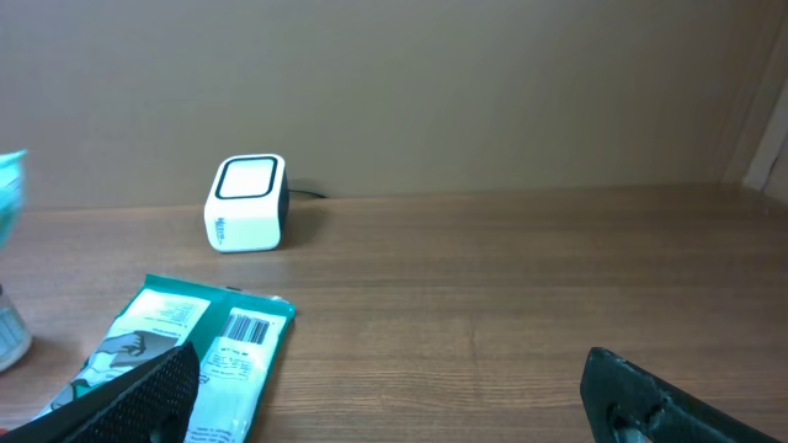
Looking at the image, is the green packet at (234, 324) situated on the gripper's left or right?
left

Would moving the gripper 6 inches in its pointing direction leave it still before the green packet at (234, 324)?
yep

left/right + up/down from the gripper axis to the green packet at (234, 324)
left by 5.3 inches, down by 6.0 inches

